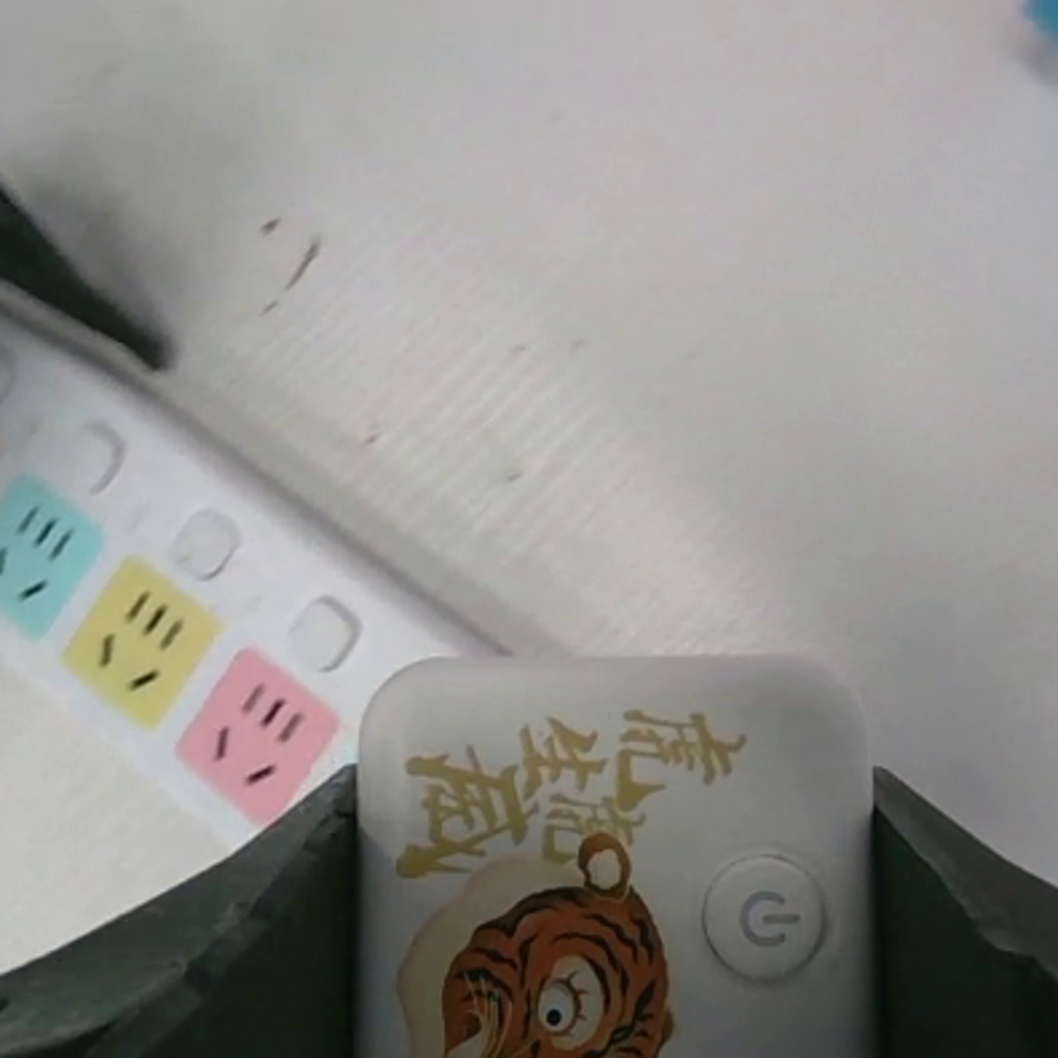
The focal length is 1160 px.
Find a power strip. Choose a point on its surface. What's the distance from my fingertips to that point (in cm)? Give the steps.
Where the fingertips would meet: at (624, 792), depth ≈ 14.9 cm
Power strip: at (116, 555), depth ≈ 30.3 cm
Forward = object depth − fingertip depth = 30.3 − 14.9 = 15.4 cm
Right of the fingertips ≈ -13.5 cm
Down from the fingertips ≈ -4.3 cm
Total distance = √(forward² + right² + down²) = √(15.4² + (-13.5)² + (-4.3)²) = 20.9 cm
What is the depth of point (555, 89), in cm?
31.9
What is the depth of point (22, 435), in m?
0.31
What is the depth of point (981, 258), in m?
0.29
